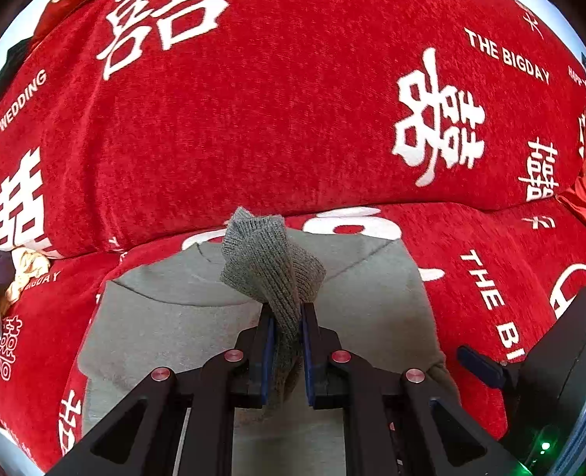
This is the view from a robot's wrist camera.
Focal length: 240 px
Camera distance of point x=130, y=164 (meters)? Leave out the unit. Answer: 0.278
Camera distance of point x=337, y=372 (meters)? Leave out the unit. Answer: 0.071
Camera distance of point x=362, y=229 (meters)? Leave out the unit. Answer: 0.337
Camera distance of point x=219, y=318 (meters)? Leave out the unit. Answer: 0.247
